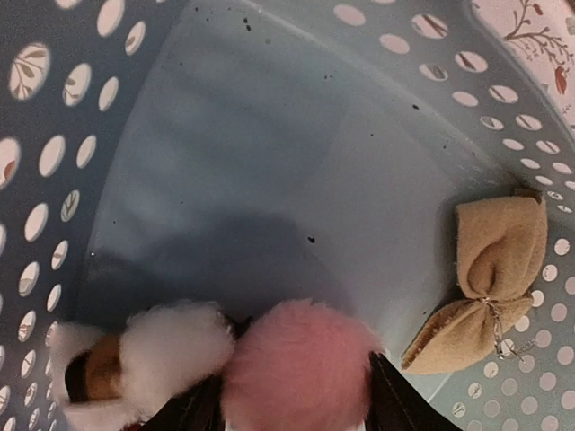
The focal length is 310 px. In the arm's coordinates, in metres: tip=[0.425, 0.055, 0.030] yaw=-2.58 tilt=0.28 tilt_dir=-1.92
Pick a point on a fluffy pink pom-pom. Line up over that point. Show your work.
Fluffy pink pom-pom: pixel (301, 368)
Going straight down, the gripper lands at: (293, 370)
Offset right in the picture: about -0.001 m
Offset up in the picture: about 0.014 m
Picture right, in the arm's axes = (cos(yaw), sin(yaw)) = (cos(-2.58), sin(-2.58)) = (-0.846, -0.533)
Picture up, in the arm's axes = (-sin(yaw), cos(yaw)) = (0.533, -0.846)
Move = offset right * picture right + offset up * picture up = -0.001 * (-0.846, -0.533) + 0.014 * (0.533, -0.846) = (0.008, -0.011) m
Target = tip + move = (0.425, 0.055) + (0.008, -0.011) = (0.433, 0.044) m
Length of the move = sqrt(0.008^2 + (-0.011)^2) = 0.014 m
Lined up already (within 0.02 m)? 0.014 < 0.02, so yes
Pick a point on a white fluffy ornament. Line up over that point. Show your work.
White fluffy ornament: pixel (172, 351)
Going straight down, the gripper lands at: (293, 370)
Offset right in the picture: about -0.035 m
Offset up in the picture: about 0.022 m
Picture right, in the arm's axes = (cos(yaw), sin(yaw)) = (cos(-2.58), sin(-2.58)) = (-0.846, -0.533)
Picture up, in the arm's axes = (-sin(yaw), cos(yaw)) = (0.533, -0.846)
Move = offset right * picture right + offset up * picture up = -0.035 * (-0.846, -0.533) + 0.022 * (0.533, -0.846) = (0.041, 0.000) m
Target = tip + move = (0.425, 0.055) + (0.041, 0.000) = (0.466, 0.055) m
Length of the move = sqrt(0.041^2 + 0.000^2) = 0.041 m
Lined up already (within 0.02 m)? 0.041 >= 0.02, so no
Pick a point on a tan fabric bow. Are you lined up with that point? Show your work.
Tan fabric bow: pixel (494, 287)
Going straight down, the gripper lands at: (293, 370)
Offset right in the picture: about 0.088 m
Offset up in the picture: about 0.014 m
Picture right, in the arm's axes = (cos(yaw), sin(yaw)) = (cos(-2.58), sin(-2.58)) = (-0.846, -0.533)
Picture up, in the arm's axes = (-sin(yaw), cos(yaw)) = (0.533, -0.846)
Move = offset right * picture right + offset up * picture up = 0.088 * (-0.846, -0.533) + 0.014 * (0.533, -0.846) = (-0.067, -0.059) m
Target = tip + move = (0.425, 0.055) + (-0.067, -0.059) = (0.358, -0.004) m
Length of the move = sqrt((-0.067)^2 + (-0.059)^2) = 0.089 m
Lined up (within 0.02 m)? 0.089 >= 0.02, so no
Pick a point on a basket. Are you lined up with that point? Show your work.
Basket: pixel (54, 180)
Going straight down, the gripper lands at: (293, 370)
Offset right in the picture: about -0.053 m
Offset up in the picture: about 0.069 m
Picture right, in the arm's axes = (cos(yaw), sin(yaw)) = (cos(-2.58), sin(-2.58)) = (-0.846, -0.533)
Picture up, in the arm's axes = (-sin(yaw), cos(yaw)) = (0.533, -0.846)
Move = offset right * picture right + offset up * picture up = -0.053 * (-0.846, -0.533) + 0.069 * (0.533, -0.846) = (0.082, -0.030) m
Target = tip + move = (0.425, 0.055) + (0.082, -0.030) = (0.507, 0.025) m
Length of the move = sqrt(0.082^2 + (-0.030)^2) = 0.087 m
Lined up (within 0.02 m)? 0.087 >= 0.02, so no
